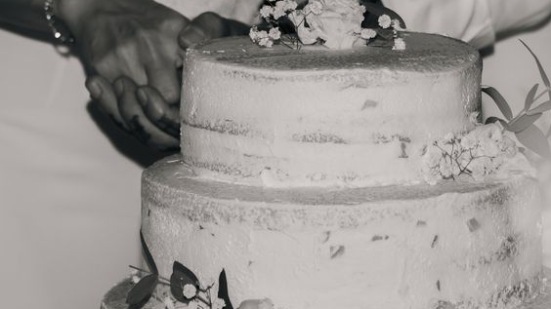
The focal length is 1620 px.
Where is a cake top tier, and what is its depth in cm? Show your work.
Position in the image: (324, 109)
Opposite edges: (181, 121), (477, 97)
Size in pixels = √((477 - 181)² + (121 - 97)²) = 297 px
True size ≈ 16.5 cm
Depth = focal length · true size / size in pixels = 1620 · 16.5 / 297 = 90.0 cm
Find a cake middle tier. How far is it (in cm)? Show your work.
Position in the image: (350, 244)
Opposite edges: (145, 229), (540, 258)
Size in pixels = √((540 - 145)² + (258 - 229)²) = 396 px
True size ≈ 21.7 cm
Depth = focal length · true size / size in pixels = 1620 · 21.7 / 396 = 88.8 cm
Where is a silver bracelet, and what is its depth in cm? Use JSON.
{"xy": [52, 1], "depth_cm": 108.8}
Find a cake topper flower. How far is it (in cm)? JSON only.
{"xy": [333, 16], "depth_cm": 93.8}
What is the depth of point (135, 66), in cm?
100.8
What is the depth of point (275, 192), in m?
0.896
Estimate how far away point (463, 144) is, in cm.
92.2
